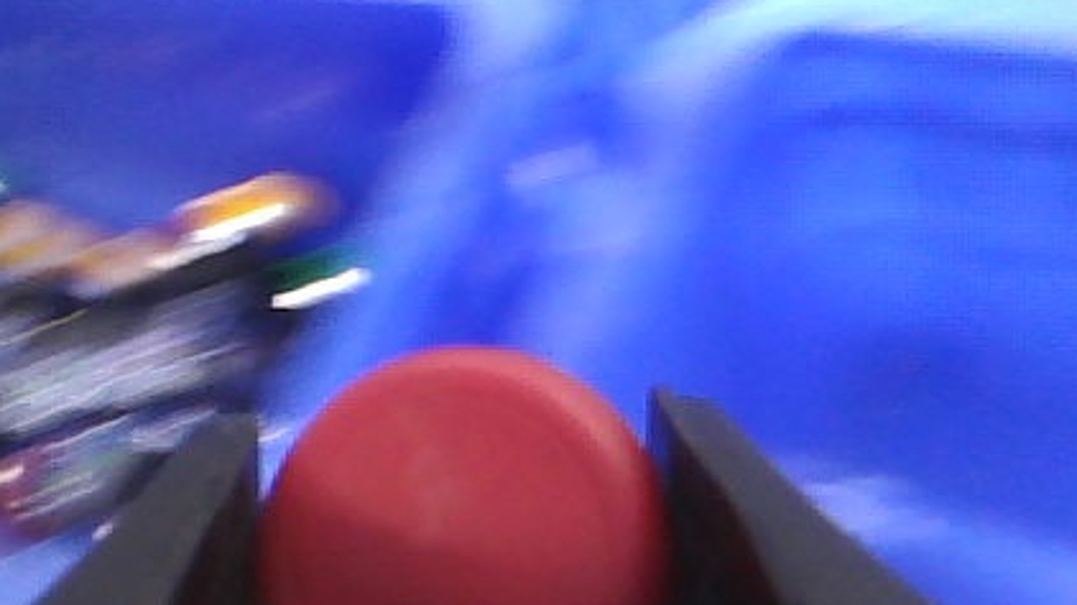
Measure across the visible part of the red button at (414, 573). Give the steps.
Actual span ≈ 3.3 cm
Edge pixels: (259, 573), (667, 573)
Apparent span = 667 − 259 = 408 px
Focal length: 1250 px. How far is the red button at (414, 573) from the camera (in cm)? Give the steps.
Distance from the camera = focal length × actual span ÷ apparent span = 1250 × 3.3 ÷ 408 = 10.1 cm
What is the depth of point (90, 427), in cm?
40.9
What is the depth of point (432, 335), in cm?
26.5
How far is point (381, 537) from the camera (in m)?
0.099
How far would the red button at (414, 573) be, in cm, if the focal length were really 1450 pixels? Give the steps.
Distance from the camera = focal length × actual span ÷ apparent span = 1450 × 3.3 ÷ 408 = 11.7 cm
